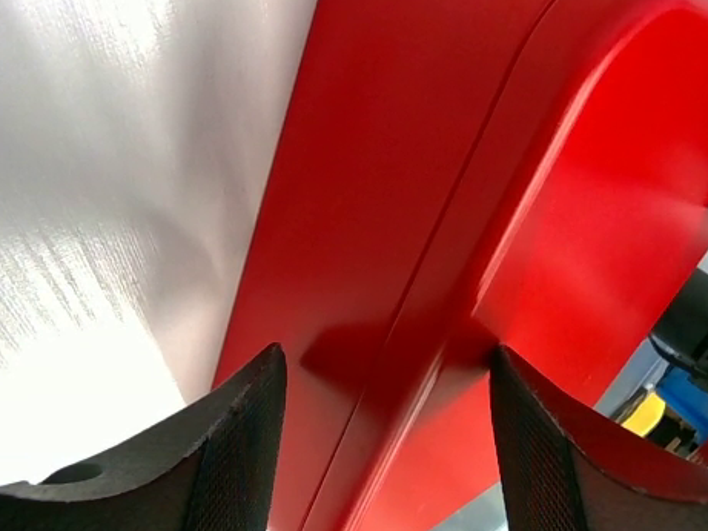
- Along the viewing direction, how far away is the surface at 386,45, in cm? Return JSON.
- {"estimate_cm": 11.8}
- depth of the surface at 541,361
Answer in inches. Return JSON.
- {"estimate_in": 6.6}
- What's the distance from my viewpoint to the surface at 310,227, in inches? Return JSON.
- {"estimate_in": 5.5}
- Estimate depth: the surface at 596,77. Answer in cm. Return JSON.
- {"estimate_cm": 9.5}
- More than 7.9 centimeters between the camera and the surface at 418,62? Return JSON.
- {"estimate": true}
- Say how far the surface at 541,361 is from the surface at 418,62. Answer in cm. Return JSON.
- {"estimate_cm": 9.5}
